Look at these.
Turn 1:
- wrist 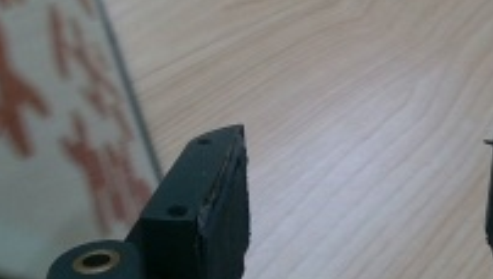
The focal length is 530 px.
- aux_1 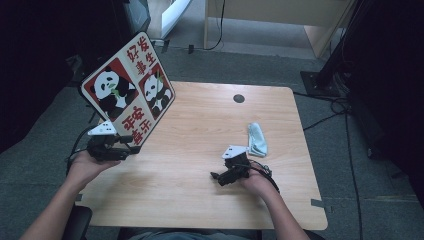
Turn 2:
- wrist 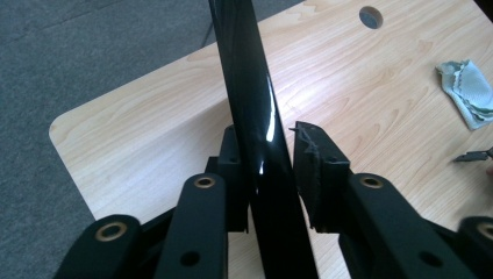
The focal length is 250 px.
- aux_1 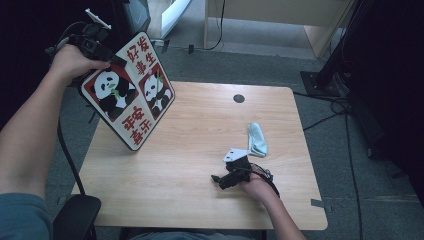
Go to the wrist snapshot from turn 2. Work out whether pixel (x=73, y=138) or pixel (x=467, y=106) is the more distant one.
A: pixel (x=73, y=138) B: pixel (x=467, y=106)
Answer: B
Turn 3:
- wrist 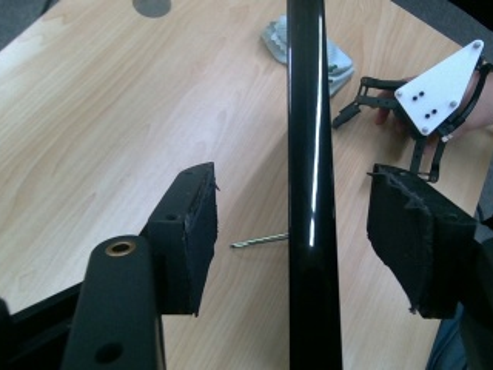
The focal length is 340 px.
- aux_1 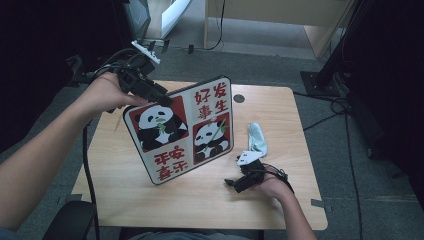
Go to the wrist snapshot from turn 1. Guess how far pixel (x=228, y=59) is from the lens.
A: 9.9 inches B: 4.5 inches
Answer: A
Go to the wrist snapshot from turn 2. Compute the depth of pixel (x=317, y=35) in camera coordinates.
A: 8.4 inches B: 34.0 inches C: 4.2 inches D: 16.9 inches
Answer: D
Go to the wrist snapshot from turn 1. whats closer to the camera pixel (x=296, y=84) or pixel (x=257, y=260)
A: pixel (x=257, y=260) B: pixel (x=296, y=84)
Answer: A
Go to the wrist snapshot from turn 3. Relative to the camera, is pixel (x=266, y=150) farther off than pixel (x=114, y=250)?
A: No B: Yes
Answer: B
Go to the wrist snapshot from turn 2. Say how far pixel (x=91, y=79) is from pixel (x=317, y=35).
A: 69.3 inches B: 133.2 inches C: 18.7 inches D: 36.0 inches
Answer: D
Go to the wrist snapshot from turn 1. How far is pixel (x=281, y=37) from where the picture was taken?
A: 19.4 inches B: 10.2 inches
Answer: B
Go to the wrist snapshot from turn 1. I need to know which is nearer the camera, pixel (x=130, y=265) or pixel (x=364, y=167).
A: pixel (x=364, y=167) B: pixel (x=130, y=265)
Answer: B
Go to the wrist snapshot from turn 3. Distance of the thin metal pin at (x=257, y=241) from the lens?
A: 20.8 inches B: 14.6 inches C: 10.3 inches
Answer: B
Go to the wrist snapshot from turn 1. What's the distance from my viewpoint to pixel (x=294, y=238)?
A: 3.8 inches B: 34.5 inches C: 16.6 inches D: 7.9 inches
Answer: D
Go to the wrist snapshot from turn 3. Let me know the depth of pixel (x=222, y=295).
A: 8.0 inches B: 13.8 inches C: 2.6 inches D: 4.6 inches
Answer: B
